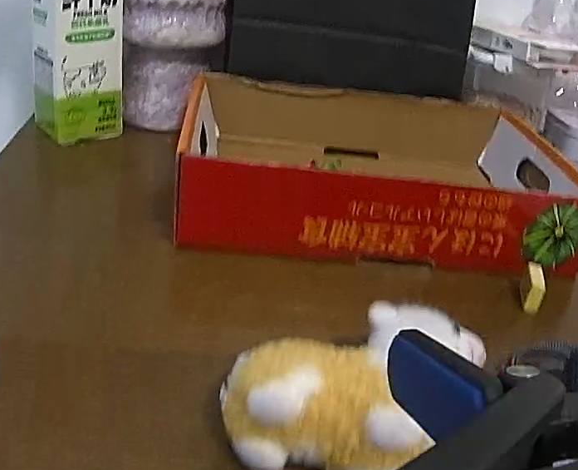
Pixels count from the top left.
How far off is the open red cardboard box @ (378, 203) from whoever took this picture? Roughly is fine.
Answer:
approximately 42 centimeters
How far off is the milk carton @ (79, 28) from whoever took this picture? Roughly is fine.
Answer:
approximately 53 centimeters
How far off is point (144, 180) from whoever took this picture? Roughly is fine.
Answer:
approximately 53 centimeters
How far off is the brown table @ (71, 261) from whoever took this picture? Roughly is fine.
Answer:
approximately 40 centimeters
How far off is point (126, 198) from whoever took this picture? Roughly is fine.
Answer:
approximately 49 centimeters
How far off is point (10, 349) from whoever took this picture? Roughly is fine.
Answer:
approximately 31 centimeters
